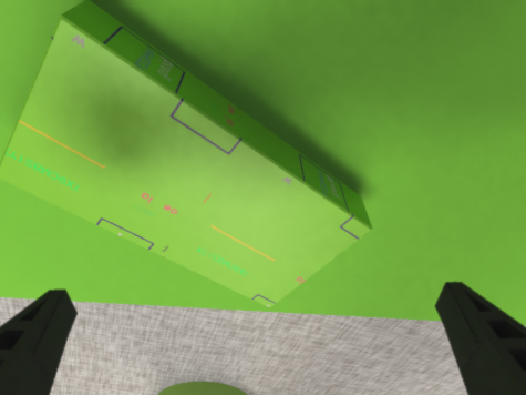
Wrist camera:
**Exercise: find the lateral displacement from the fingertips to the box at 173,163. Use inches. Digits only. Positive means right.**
-1.3

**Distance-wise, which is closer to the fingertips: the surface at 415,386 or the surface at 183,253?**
surface at 183,253

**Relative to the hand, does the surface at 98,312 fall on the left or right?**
left

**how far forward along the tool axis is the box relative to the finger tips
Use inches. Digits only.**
2.3

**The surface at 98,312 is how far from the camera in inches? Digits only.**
10.1

